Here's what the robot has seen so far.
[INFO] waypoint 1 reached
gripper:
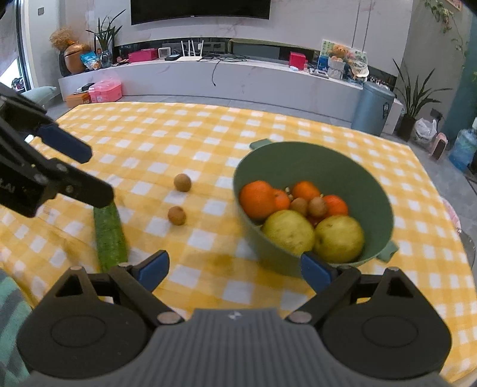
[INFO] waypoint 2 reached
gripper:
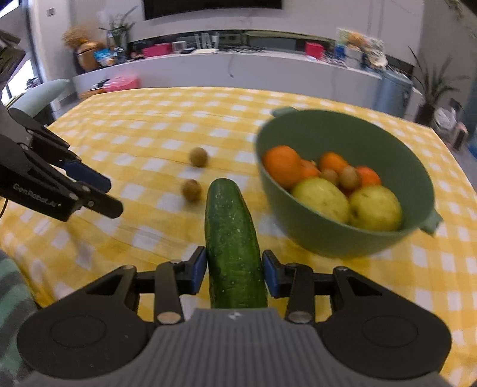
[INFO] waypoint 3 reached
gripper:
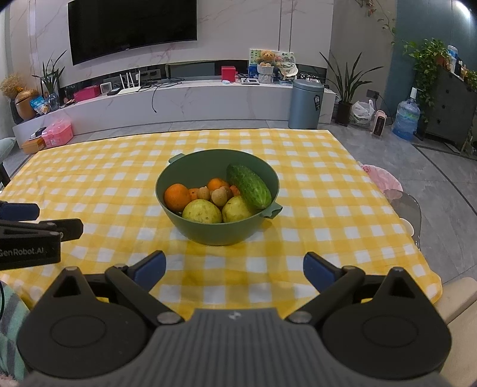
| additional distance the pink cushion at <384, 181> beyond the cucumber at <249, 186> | 0.53 m |
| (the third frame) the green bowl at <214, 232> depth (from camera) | 0.29 m |
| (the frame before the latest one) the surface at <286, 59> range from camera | 1.35 m |
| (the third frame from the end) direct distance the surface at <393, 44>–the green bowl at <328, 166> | 1.93 m |
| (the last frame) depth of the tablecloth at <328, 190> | 0.46 m |
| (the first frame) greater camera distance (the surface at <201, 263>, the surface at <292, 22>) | the surface at <292, 22> |
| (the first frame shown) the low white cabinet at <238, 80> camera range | 1.53 m |
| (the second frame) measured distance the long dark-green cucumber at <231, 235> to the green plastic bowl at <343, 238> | 0.08 m |
